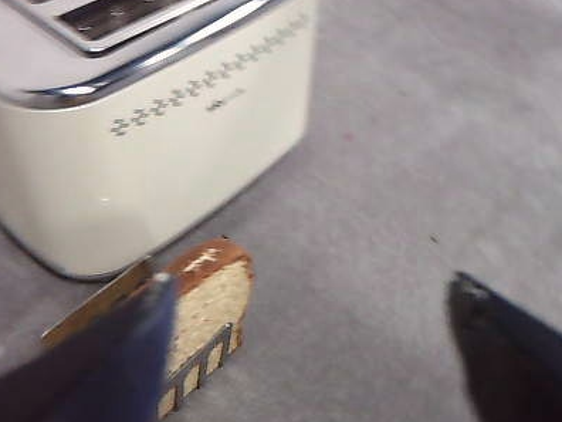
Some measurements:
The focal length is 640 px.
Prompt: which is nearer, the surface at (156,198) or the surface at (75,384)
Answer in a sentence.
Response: When the surface at (156,198) and the surface at (75,384) are compared by distance to the camera, the closer is the surface at (75,384).

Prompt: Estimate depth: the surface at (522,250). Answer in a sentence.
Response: The scene depth at the surface at (522,250) is 50.4 cm.

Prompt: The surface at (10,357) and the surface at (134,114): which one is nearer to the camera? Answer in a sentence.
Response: Looking at the surface at (10,357) and the surface at (134,114), what sits nearer the lens is the surface at (134,114).

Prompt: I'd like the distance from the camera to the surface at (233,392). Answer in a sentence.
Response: From the viewpoint of this photo, the surface at (233,392) is 42.1 cm away.

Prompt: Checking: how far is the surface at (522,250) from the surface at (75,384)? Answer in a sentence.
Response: The straight-line distance between the surface at (522,250) and the surface at (75,384) is 46.7 cm.

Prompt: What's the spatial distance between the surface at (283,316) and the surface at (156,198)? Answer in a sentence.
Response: The Euclidean distance from the surface at (283,316) to the surface at (156,198) measures 12.0 cm.

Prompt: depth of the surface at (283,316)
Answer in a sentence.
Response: The distance from the camera to the surface at (283,316) is 45.8 cm.

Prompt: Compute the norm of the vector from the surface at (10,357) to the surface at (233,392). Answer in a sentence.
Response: Going straight from the surface at (10,357) to the surface at (233,392) covers 14.5 cm.

